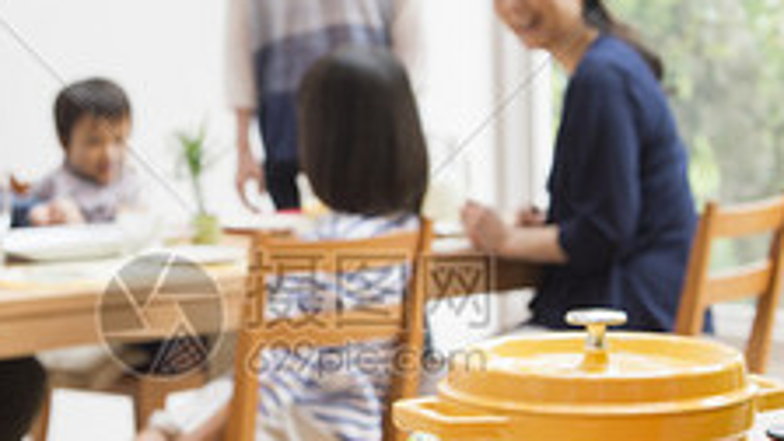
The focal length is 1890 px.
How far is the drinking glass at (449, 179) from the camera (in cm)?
322.7
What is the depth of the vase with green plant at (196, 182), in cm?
332.5
